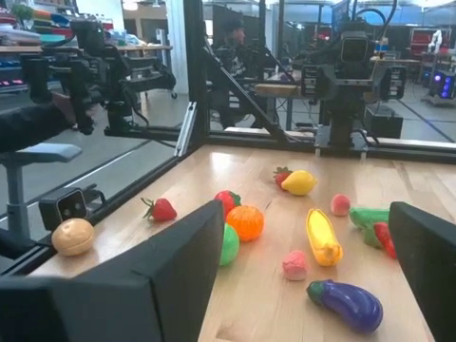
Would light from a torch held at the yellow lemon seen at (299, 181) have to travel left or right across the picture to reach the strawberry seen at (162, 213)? Left.
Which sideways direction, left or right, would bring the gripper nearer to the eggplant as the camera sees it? Right.
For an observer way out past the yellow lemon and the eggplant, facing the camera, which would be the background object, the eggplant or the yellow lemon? The eggplant.
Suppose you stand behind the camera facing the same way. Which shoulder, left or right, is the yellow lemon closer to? Right.
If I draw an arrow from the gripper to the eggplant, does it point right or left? Right.
